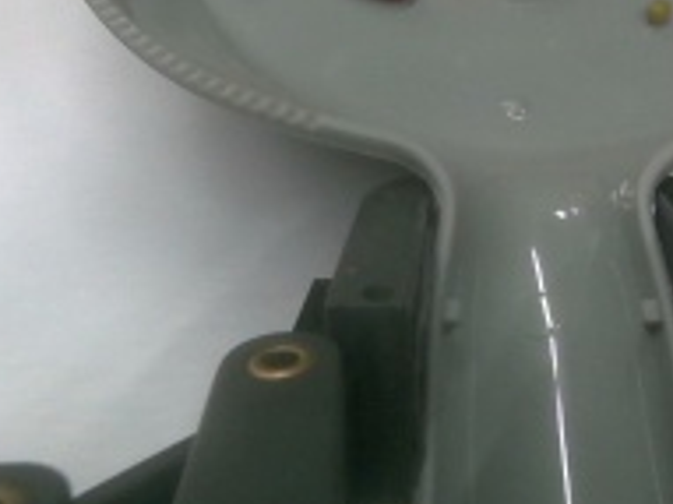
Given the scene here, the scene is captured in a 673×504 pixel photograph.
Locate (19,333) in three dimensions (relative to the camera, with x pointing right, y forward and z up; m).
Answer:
(-0.053, 0.144, -0.014)

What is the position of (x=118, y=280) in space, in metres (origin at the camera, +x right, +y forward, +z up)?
(-0.038, 0.147, -0.005)

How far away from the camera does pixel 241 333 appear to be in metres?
0.14

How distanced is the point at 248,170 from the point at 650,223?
0.289 feet

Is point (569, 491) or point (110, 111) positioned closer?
point (569, 491)

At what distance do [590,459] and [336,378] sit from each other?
0.03 meters

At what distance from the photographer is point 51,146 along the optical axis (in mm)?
164

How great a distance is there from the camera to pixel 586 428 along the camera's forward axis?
3.14 inches

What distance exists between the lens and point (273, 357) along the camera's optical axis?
74 millimetres

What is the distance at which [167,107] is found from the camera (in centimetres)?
16.7

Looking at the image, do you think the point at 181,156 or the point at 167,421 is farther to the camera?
the point at 181,156

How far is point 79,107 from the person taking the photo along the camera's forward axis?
0.17 m

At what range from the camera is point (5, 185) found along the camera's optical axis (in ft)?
0.53

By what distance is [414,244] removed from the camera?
85mm

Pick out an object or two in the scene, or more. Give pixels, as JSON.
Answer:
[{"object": "dustpan", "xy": [547, 121]}]

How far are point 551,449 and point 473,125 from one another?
3.00 inches

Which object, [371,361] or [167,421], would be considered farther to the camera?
[167,421]

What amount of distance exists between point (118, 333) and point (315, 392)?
0.08 meters
